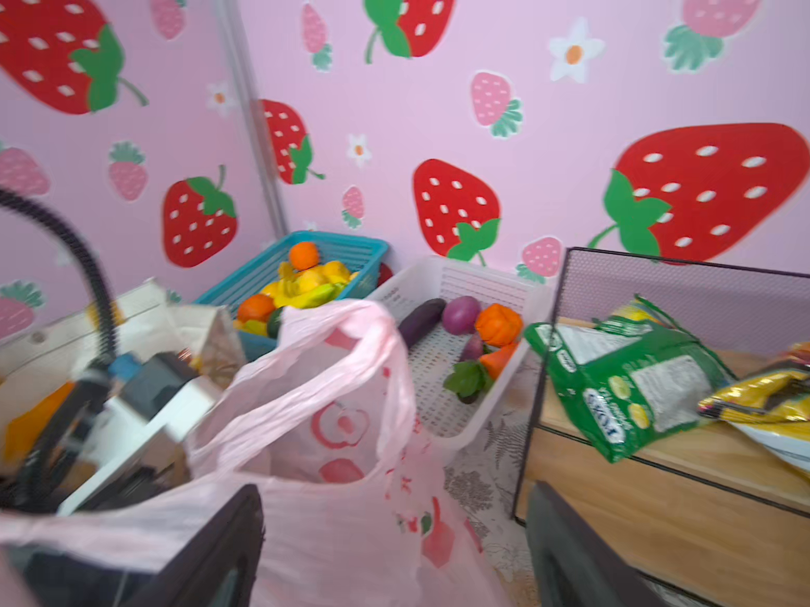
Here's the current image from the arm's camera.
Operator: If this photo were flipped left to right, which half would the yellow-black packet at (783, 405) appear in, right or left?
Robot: left
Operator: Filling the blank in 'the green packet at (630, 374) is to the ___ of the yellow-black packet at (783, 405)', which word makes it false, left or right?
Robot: right
